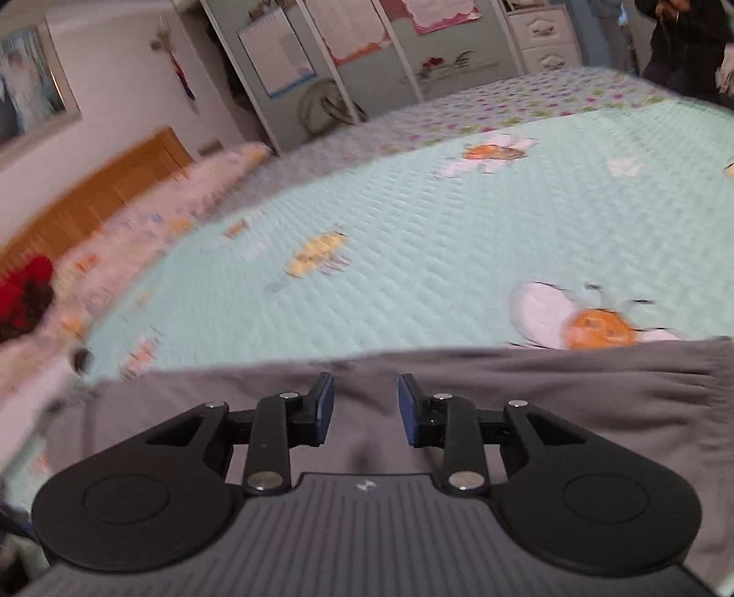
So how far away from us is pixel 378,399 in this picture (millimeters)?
About 228 millimeters

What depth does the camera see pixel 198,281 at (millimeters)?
About 623 millimeters

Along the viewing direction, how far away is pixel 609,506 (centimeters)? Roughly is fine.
About 4 centimeters

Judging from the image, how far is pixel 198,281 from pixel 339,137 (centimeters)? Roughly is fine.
About 91 centimeters

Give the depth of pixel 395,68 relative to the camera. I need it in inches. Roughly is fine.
About 72 inches

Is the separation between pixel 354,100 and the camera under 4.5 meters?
Yes

